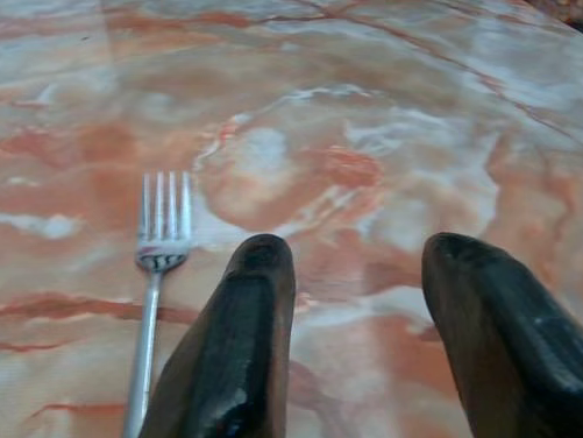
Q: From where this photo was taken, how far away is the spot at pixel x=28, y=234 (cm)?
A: ~19.1 cm
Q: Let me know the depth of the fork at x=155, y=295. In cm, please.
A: ~16.8 cm
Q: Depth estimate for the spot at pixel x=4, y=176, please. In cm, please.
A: ~22.1 cm
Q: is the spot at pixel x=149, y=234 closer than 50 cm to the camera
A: yes
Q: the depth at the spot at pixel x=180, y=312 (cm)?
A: ~16.3 cm
